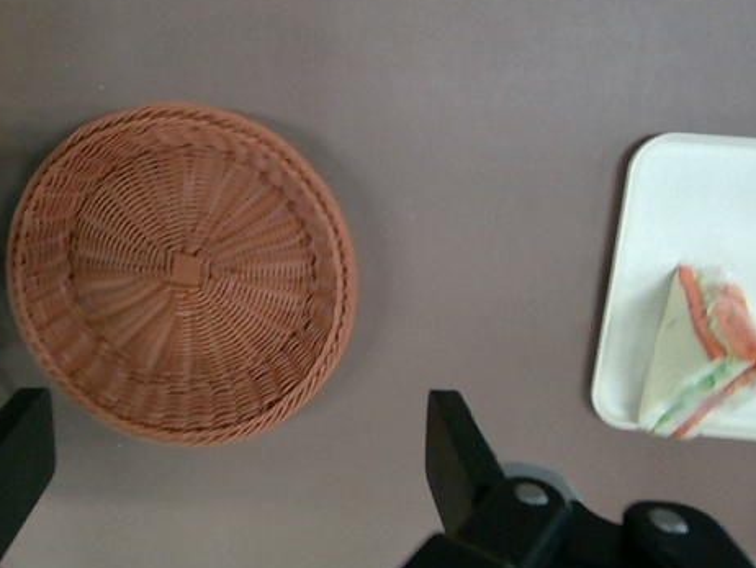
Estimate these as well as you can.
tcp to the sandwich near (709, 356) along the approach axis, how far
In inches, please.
It's 11.1in.

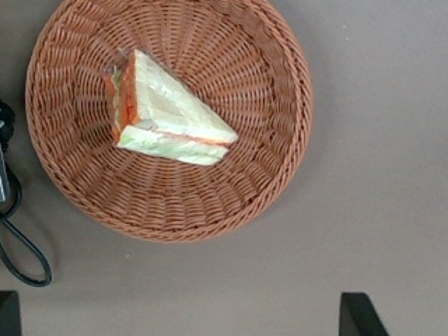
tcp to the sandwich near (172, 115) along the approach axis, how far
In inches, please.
It's 13.7in.

